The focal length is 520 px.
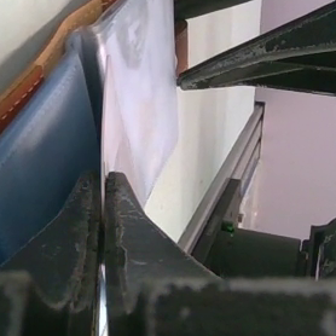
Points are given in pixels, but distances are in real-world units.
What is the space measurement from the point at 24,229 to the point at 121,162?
2.31 inches

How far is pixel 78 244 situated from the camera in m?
0.092

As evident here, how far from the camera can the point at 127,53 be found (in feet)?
0.538

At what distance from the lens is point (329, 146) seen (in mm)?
682

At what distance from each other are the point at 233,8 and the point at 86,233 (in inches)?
13.62

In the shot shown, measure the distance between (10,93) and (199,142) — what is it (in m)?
0.243

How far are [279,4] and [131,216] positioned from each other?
580mm

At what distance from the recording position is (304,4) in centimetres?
62.5

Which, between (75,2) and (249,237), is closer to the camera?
(75,2)

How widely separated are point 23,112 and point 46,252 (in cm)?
4.3

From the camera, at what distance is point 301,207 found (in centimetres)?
72.3

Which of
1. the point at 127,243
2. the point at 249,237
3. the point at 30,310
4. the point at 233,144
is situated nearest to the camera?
the point at 30,310

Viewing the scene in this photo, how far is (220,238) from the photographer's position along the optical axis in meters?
0.401

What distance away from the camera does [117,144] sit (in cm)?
16.6

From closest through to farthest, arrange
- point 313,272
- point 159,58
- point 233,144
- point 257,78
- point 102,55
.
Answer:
point 102,55, point 159,58, point 257,78, point 313,272, point 233,144

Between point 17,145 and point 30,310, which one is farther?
point 17,145

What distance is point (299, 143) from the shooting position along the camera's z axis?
691mm

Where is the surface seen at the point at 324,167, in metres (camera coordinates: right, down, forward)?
(0.198, -0.002, 0.694)

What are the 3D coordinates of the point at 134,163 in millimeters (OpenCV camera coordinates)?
(-12, -2, 187)

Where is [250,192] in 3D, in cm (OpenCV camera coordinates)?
(9.2, 2.7, 61.2)

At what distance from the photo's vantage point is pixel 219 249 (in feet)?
1.294

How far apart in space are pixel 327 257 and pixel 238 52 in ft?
0.714
